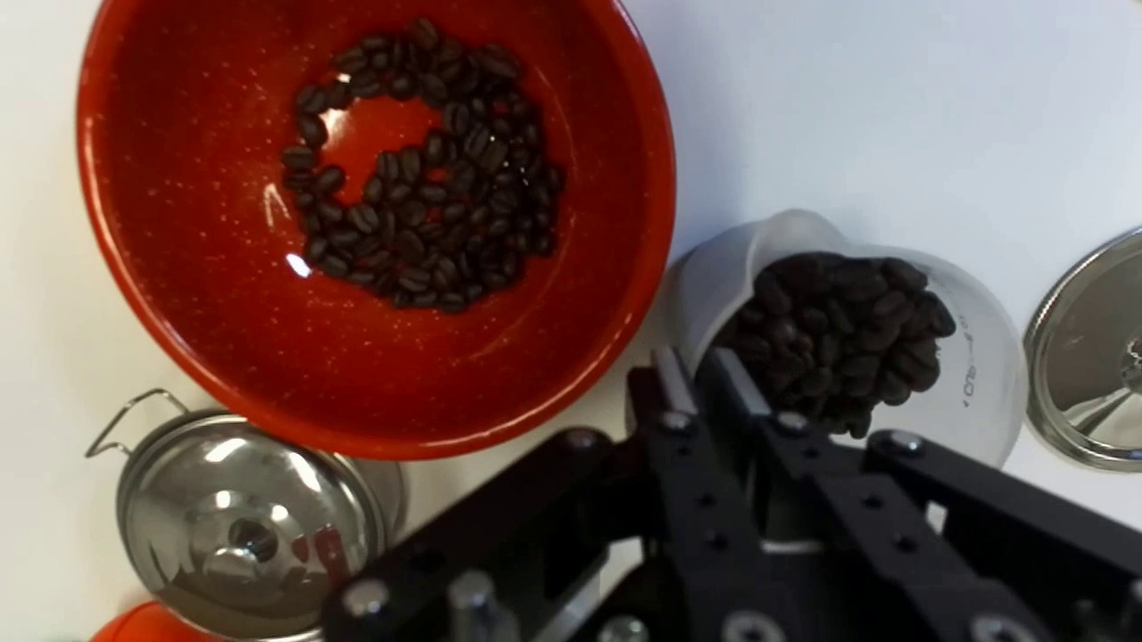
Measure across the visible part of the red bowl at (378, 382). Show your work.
Real span ≈ 15.6 cm
Opposite edges: (95, 229), (671, 229)
Apparent span = 671 - 95 = 576 px
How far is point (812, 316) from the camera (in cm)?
16.7
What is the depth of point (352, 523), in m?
0.238
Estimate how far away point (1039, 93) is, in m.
0.212
